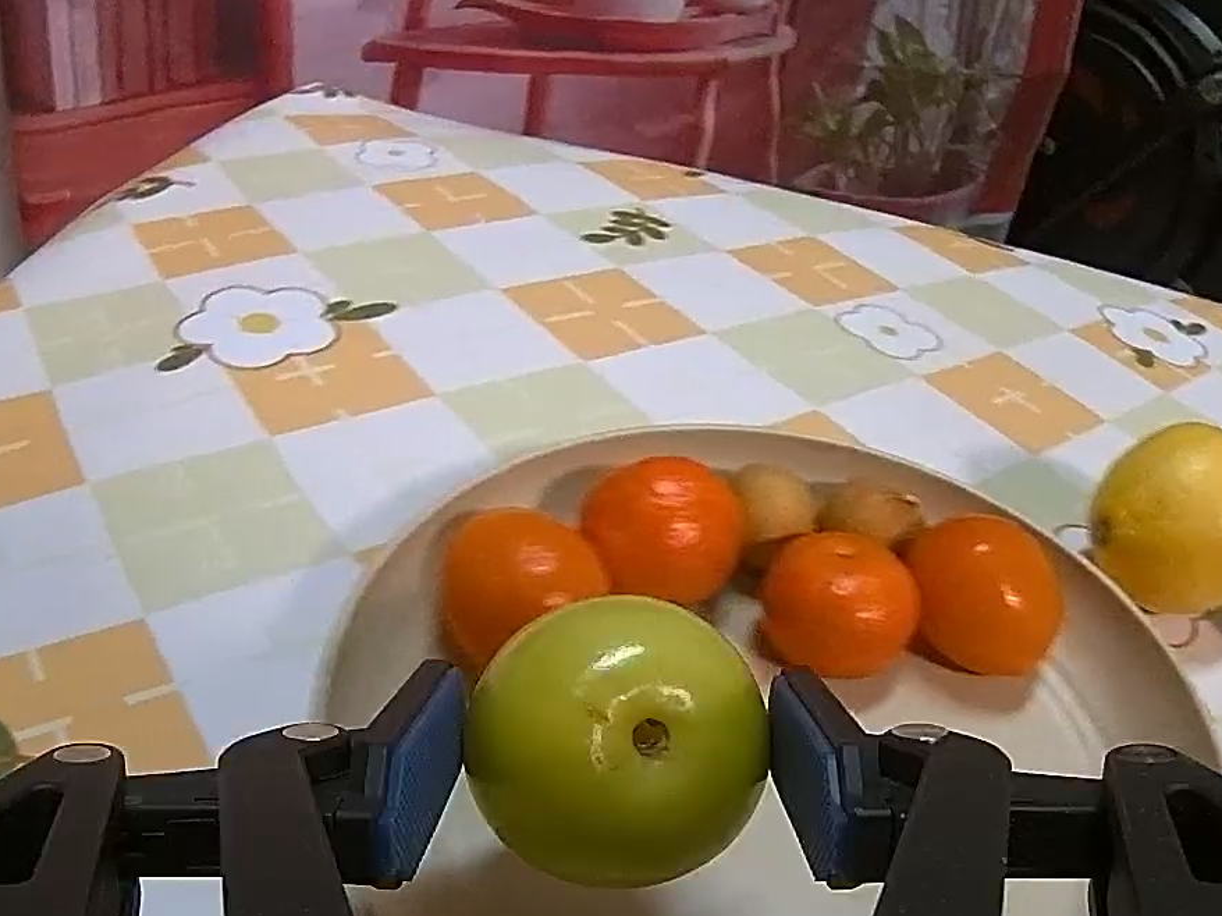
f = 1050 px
### Can I get the width of the orange seen at (837,595)? In cm, please. Write numbers in words.
four centimetres

### Now determine: the exercise bike or the orange seen at (837,595), which is farther from the camera?
the exercise bike

### How far from the camera would you say the green fruit seen at (620,732) is? In cm, please. Write numbers in words.
fourteen centimetres

